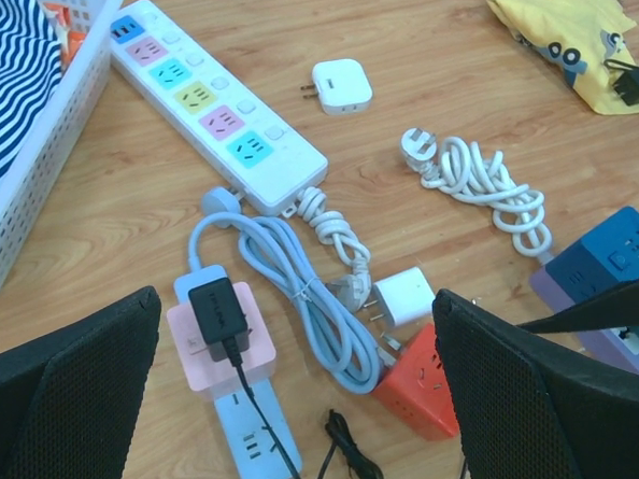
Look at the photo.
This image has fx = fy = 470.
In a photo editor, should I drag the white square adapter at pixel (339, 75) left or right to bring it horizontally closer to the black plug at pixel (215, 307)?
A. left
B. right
A
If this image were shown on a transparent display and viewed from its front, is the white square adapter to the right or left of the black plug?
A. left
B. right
B
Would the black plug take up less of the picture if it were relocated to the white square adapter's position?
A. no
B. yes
B
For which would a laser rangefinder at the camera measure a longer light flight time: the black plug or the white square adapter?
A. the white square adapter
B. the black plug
A
